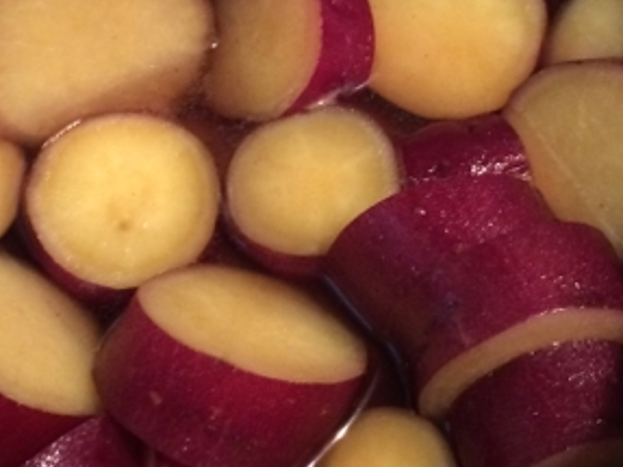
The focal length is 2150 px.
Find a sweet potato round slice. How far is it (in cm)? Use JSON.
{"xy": [231, 372], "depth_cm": 32.8}
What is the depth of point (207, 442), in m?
0.328
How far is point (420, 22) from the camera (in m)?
0.384
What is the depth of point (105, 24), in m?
0.373
